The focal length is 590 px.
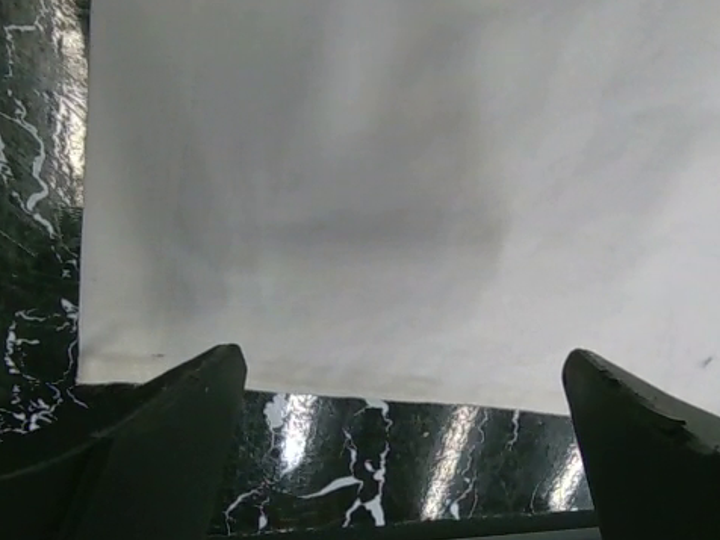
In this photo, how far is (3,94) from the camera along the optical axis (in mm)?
134

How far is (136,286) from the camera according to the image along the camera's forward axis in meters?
0.163

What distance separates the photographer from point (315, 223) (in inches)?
6.40

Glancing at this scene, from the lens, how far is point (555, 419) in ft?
0.735

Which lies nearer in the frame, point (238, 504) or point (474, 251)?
point (474, 251)

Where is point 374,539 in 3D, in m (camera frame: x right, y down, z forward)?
(0.006, 0.112, 0.243)

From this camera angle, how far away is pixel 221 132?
14.6 centimetres

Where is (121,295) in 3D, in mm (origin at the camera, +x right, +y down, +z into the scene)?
(-64, 7, 164)

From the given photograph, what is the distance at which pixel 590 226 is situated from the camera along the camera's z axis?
0.587 ft

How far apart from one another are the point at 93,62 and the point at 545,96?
10.9cm

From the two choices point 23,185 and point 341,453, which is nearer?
point 23,185

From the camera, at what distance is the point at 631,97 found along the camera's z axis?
159 mm

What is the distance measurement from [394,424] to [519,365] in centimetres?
4.9

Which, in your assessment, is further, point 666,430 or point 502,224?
point 502,224

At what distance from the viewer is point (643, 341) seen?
0.688 ft

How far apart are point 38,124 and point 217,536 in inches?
6.20

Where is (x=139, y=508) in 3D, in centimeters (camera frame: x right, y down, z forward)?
(-3.5, 3.8, 9.5)

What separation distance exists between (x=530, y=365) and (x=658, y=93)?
0.098 metres

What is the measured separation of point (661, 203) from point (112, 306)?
0.544 feet

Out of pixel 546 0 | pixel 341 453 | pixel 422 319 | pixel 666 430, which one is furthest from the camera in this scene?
pixel 341 453

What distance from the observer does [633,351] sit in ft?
0.695

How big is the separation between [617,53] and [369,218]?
0.079m

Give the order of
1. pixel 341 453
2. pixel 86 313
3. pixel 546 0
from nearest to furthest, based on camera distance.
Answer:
pixel 546 0 < pixel 86 313 < pixel 341 453
